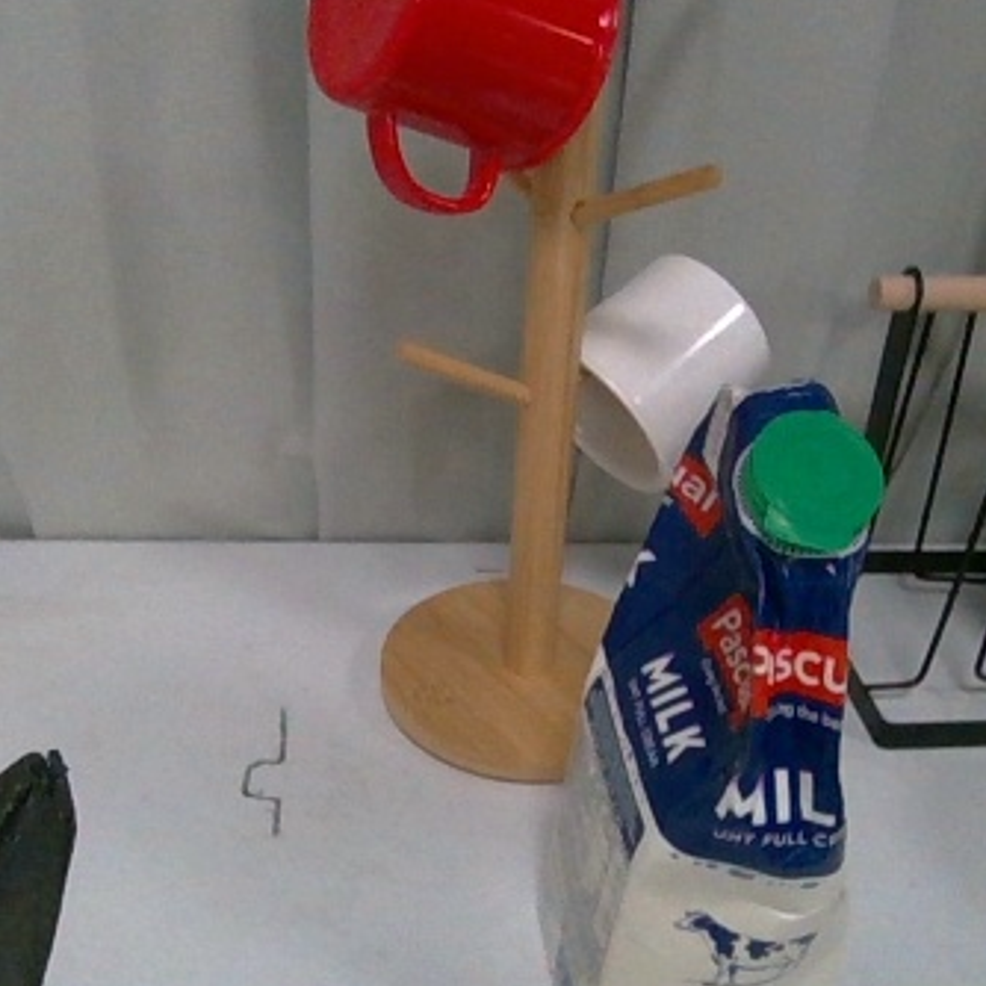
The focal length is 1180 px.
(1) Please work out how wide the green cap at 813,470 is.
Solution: About 3.0 centimetres, judging by the image.
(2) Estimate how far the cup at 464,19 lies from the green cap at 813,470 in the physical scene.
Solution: Close to 15.7 centimetres.
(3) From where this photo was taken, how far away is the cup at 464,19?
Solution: Roughly 31.7 centimetres from the viewpoint.
